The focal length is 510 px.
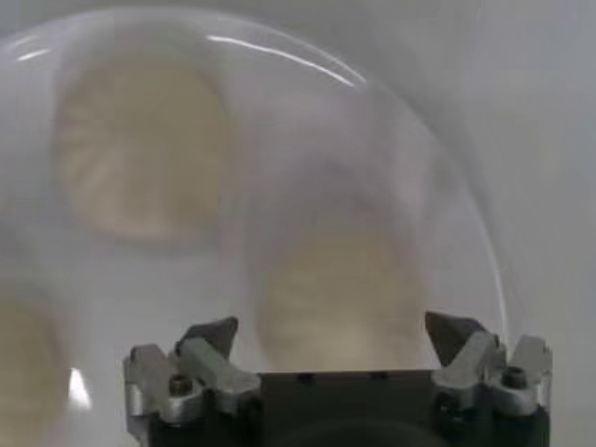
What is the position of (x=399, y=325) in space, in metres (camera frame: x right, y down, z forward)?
(0.052, 0.052, 0.261)

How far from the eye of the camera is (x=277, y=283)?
25.5 centimetres

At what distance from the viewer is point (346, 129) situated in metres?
0.256

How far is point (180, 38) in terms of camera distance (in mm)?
239

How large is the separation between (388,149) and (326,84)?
0.148 feet

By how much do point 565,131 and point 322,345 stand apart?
18.6 centimetres

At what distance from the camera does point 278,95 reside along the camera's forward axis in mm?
251

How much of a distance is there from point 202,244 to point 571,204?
207 millimetres

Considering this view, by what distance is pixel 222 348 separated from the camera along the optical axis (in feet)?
0.638

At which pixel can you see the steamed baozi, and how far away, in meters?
(142, 143), 0.243 meters

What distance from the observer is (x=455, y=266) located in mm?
262

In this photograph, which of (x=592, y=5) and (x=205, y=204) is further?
(x=592, y=5)

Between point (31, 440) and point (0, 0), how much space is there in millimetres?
206

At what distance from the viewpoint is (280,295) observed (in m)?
0.255

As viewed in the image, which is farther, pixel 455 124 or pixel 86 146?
pixel 455 124

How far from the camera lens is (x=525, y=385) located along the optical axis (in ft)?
0.485

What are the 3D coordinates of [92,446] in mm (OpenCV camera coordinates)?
(-94, 102, 238)
